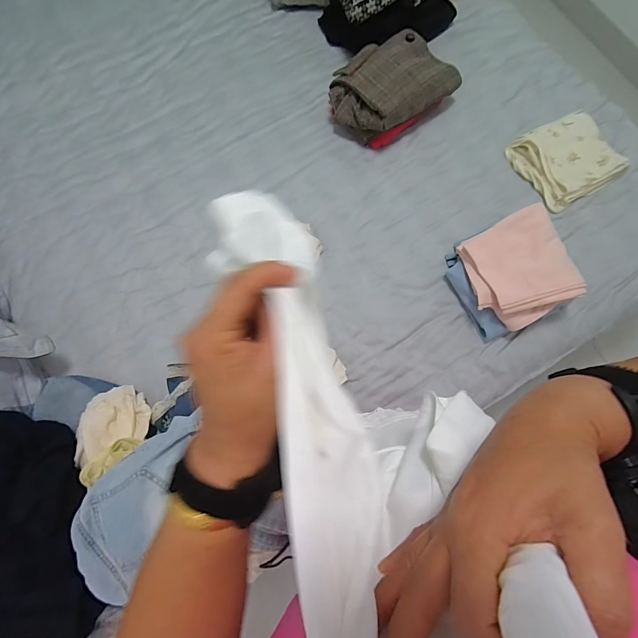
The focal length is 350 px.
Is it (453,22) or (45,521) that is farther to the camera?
(453,22)

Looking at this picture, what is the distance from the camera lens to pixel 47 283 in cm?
80.3

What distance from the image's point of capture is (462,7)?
977mm

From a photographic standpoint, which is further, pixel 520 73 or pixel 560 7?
pixel 560 7

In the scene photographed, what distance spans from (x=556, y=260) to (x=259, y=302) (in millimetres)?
702

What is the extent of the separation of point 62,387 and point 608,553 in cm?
83.6

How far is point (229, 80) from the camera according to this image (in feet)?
3.088

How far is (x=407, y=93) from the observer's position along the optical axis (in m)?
0.796

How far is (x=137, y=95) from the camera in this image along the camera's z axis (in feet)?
3.031

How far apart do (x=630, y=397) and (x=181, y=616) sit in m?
0.294

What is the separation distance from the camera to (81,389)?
2.338 ft

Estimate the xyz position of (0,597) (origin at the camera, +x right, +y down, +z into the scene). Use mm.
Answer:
(-484, 424, 530)

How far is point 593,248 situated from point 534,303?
26.6 centimetres

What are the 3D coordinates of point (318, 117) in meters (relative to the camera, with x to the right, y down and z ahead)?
(-0.002, -0.520, 0.896)

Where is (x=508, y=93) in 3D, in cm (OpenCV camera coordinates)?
(50.3, -60.0, 92.6)

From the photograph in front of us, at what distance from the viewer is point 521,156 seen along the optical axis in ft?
2.778

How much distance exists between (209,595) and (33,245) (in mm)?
920

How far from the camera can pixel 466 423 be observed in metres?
0.278

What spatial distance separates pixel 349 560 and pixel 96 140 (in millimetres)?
1113

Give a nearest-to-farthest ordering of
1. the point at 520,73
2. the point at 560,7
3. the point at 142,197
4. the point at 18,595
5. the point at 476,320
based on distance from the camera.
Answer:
1. the point at 18,595
2. the point at 476,320
3. the point at 142,197
4. the point at 520,73
5. the point at 560,7

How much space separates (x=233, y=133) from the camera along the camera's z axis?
0.895 meters

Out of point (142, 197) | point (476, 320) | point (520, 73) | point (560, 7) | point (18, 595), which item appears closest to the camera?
point (18, 595)
